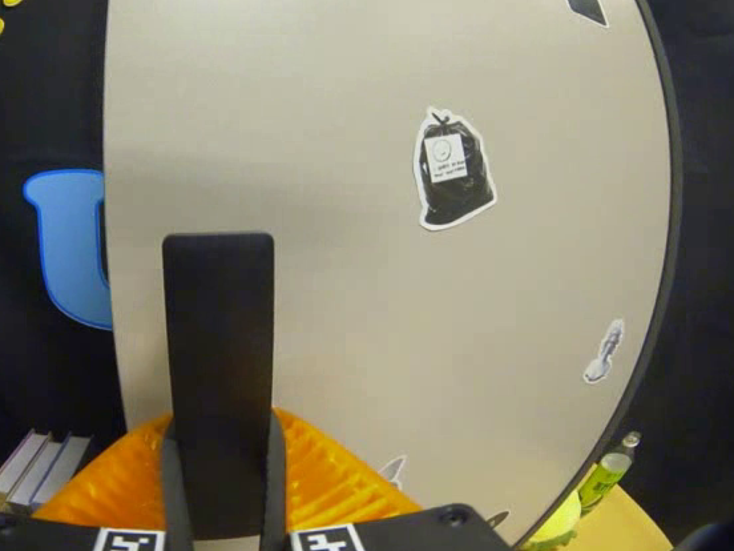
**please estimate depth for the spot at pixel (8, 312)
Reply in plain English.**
Its depth is about 21.9 in.

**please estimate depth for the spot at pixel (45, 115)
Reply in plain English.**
Its depth is about 20.4 in.

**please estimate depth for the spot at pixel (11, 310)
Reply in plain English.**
Its depth is about 22.0 in.

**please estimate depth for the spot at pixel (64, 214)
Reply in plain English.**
Its depth is about 22.1 in.

